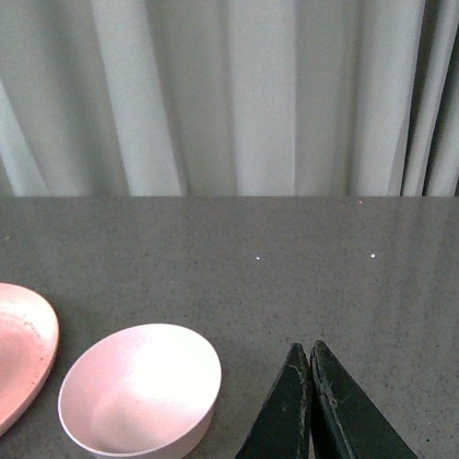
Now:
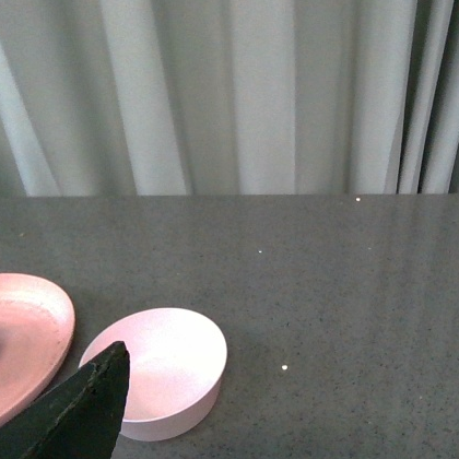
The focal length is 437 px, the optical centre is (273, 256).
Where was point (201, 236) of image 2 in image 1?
[196, 241]
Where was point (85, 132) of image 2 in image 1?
[75, 130]
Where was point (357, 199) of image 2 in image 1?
[360, 202]
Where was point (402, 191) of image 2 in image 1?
[407, 193]
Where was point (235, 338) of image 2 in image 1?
[231, 354]
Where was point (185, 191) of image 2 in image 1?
[179, 192]
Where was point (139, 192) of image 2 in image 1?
[131, 193]
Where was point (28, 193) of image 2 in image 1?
[16, 193]
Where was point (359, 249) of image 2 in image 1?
[361, 256]
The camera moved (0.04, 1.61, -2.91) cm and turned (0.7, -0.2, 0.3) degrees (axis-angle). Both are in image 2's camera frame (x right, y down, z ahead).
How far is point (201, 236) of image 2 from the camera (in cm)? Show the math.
In image 1: (196, 241)
Lens distortion: small
Corrected for the turn = (196, 241) rotated by (-0.7, 0.2, -0.3) degrees = (198, 247)
Disparity in y = 247 − 236 = 11 px
Pixels from centre = 247 − 256 = -9 px
Depth = (focal length × move down − pixels from centre × move ahead) / disparity = (437 × 1.61 − (-9) × (-2.91)) / 11 = (703.57 − 26.19) / 11 = 677.38 / 11 = 61.6 cm
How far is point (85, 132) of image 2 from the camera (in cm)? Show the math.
In image 1: (75, 130)
Lens distortion: small
Corrected for the turn = (75, 130) rotated by (-0.7, 0.2, -0.3) degrees = (77, 137)
Disparity in x = 77 − 85 = -8 px, too small to triangulate
Depth ≈ 71.1 cm
